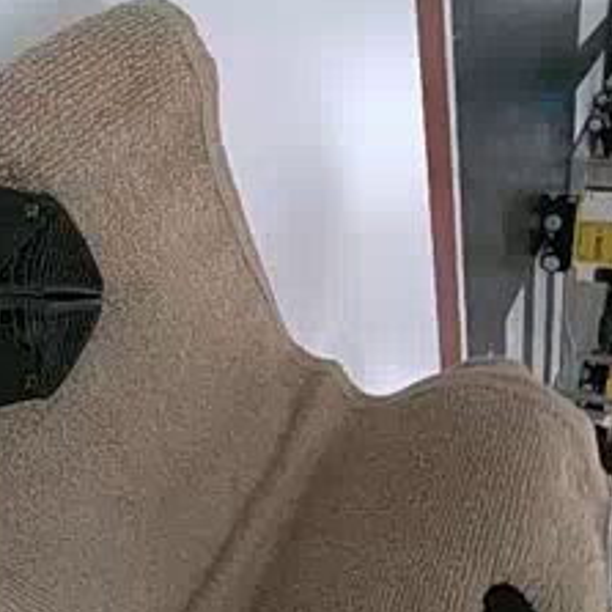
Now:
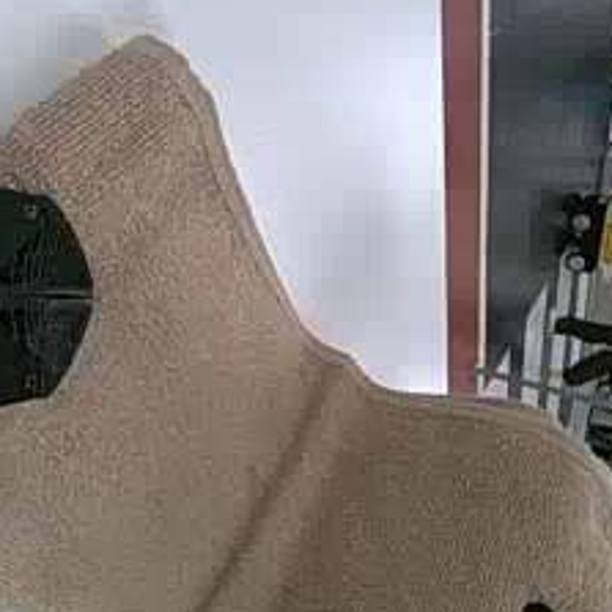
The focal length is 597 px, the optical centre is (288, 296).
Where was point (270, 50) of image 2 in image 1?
out of view
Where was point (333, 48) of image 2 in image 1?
out of view
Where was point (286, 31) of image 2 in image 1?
out of view
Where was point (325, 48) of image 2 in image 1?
out of view
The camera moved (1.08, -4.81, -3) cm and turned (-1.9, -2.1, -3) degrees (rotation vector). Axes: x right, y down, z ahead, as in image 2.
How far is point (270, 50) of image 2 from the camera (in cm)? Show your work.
Same point in image 1: out of view, so can't triangulate
Depth by eye ≈ 28.1 cm
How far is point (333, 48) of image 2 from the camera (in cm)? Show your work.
Same point in image 1: out of view, so can't triangulate
Depth by eye ≈ 32.1 cm
